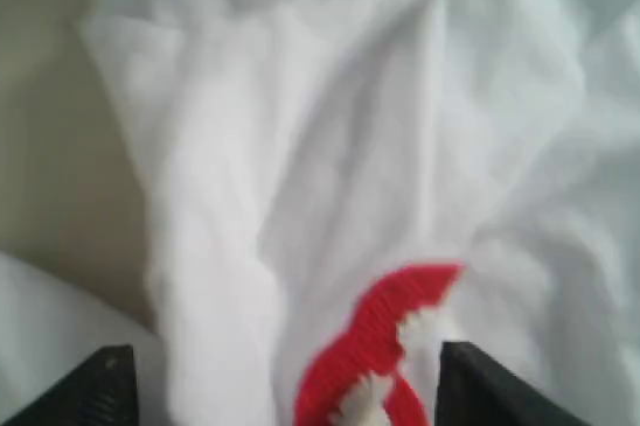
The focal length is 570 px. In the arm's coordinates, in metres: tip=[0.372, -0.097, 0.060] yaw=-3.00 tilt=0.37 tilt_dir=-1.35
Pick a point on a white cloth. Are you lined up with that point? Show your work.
White cloth: at (307, 167)
Going straight down, the gripper lands at: (291, 337)
Offset right in the image ≈ 0.005 m
Offset up in the image ≈ 0.054 m
Image right, in the arm's axes = (cos(yaw), sin(yaw)) = (cos(-3.00), sin(-3.00)) = (-0.990, -0.141)
Image up, in the arm's axes = (-sin(yaw), cos(yaw)) = (0.141, -0.990)
Move = offset right * image right + offset up * image up = 0.005 * (-0.990, -0.141) + 0.054 * (0.141, -0.990) = (0.003, -0.054) m
New position = tip + move = (0.372, -0.097) + (0.003, -0.054) = (0.375, -0.151) m
Distance to move = sqrt(0.003^2 + (-0.054)^2) = 0.054 m
Lined up (within 0.02 m)? 0.054 >= 0.02, so no
